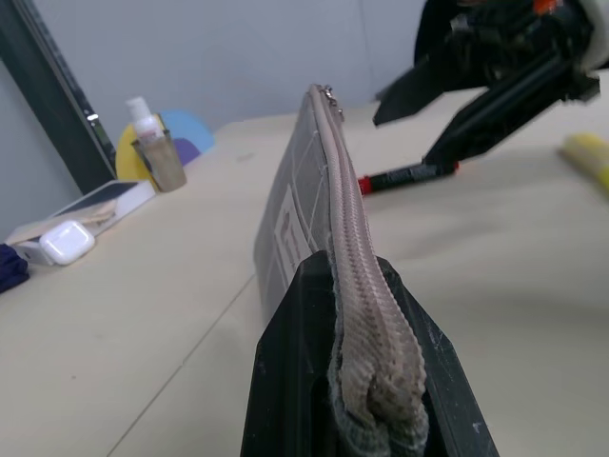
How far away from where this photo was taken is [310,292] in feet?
0.229

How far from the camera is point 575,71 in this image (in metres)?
0.178

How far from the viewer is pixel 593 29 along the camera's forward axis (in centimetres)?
17.3

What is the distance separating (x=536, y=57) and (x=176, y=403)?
0.269 meters

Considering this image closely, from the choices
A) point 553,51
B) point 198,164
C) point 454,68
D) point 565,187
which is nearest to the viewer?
point 553,51

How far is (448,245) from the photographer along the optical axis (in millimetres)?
278

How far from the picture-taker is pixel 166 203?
0.527 meters

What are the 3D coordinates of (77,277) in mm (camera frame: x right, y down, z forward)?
(-245, 54, 403)

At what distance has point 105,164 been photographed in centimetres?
83.1

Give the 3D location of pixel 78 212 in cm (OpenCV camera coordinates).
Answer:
(-30.1, -2.0, 49.8)

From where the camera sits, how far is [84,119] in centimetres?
79.1

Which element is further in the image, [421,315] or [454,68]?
[454,68]

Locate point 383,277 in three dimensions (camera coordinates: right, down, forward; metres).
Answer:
(0.014, 0.009, 0.069)

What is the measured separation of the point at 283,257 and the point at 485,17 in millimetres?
166

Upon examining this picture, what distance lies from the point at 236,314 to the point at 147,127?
0.367 meters

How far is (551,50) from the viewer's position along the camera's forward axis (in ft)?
0.583

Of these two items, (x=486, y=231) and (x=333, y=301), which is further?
(x=486, y=231)

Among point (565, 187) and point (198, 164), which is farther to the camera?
point (198, 164)

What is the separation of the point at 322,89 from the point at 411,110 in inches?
4.63

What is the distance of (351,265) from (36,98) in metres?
0.943

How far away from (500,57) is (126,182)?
1.737 feet

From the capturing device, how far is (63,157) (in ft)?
2.752

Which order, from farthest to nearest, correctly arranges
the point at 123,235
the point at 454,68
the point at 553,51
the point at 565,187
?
the point at 123,235, the point at 565,187, the point at 454,68, the point at 553,51
